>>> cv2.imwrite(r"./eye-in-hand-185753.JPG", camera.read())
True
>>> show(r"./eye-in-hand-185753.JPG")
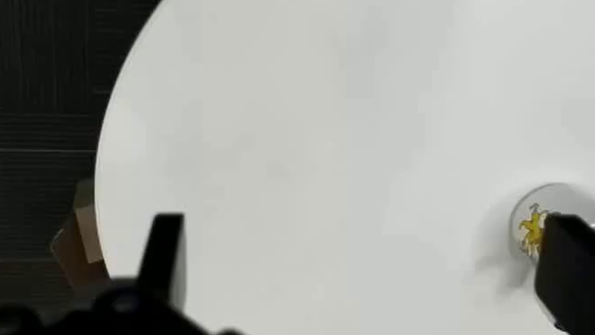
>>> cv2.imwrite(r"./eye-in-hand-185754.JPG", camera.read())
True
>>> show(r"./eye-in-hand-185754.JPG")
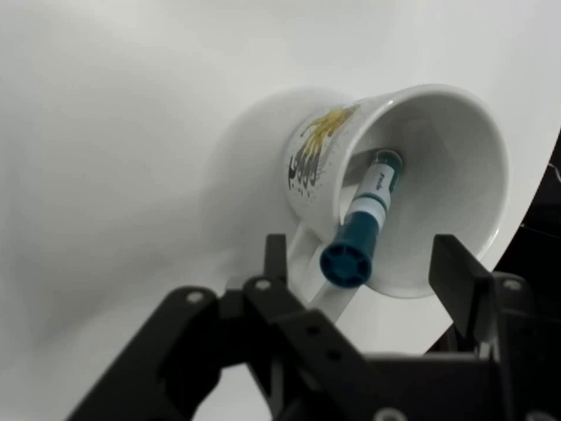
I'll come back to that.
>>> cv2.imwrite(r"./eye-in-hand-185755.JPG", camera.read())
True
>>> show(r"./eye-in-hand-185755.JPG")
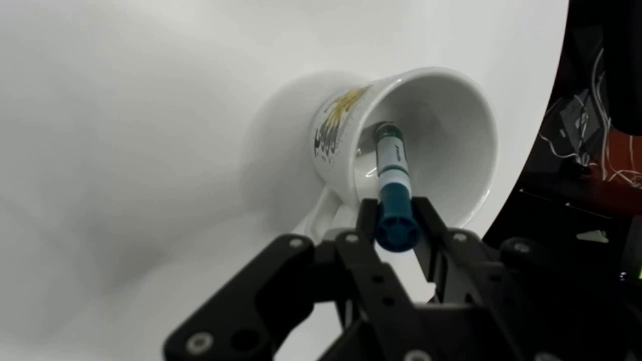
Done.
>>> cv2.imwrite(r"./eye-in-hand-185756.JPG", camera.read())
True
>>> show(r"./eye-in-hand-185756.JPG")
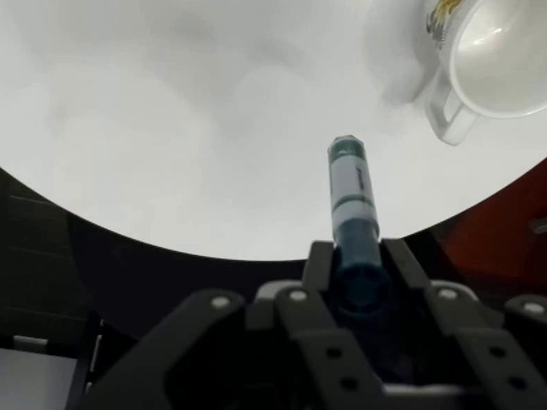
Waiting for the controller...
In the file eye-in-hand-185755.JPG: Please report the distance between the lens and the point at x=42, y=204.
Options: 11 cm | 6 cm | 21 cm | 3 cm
21 cm
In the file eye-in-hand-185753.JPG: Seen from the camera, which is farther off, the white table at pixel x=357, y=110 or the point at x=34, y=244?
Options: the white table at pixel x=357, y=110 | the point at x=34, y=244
the point at x=34, y=244
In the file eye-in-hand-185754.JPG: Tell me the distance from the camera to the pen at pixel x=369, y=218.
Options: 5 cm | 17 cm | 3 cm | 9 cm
17 cm
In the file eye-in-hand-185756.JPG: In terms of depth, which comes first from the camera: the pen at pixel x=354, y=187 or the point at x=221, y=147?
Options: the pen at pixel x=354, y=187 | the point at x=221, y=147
the pen at pixel x=354, y=187
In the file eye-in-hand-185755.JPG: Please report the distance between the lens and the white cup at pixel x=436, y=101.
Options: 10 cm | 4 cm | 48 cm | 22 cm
22 cm
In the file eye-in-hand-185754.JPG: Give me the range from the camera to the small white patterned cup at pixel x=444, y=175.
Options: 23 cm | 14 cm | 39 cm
23 cm
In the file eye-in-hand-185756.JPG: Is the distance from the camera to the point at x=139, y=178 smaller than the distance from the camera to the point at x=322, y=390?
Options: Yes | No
No
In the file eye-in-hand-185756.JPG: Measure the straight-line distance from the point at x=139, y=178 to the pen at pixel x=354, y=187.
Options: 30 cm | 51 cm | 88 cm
30 cm
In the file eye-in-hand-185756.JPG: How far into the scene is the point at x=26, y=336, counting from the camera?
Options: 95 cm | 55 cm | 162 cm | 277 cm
162 cm
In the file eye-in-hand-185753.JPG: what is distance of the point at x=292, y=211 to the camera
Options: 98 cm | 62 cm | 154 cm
62 cm
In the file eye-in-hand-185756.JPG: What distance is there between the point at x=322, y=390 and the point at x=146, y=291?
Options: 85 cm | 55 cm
85 cm
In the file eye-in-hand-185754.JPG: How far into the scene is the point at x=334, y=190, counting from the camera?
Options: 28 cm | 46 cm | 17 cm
17 cm
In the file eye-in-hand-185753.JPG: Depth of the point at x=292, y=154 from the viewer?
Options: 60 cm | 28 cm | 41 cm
60 cm
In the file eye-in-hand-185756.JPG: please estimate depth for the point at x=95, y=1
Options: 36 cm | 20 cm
36 cm
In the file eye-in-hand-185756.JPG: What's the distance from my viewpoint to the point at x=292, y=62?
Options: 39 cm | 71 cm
39 cm
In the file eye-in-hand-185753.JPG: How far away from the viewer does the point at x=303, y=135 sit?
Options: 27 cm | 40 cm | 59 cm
59 cm
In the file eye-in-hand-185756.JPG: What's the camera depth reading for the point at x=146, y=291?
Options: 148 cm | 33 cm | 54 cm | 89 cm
89 cm
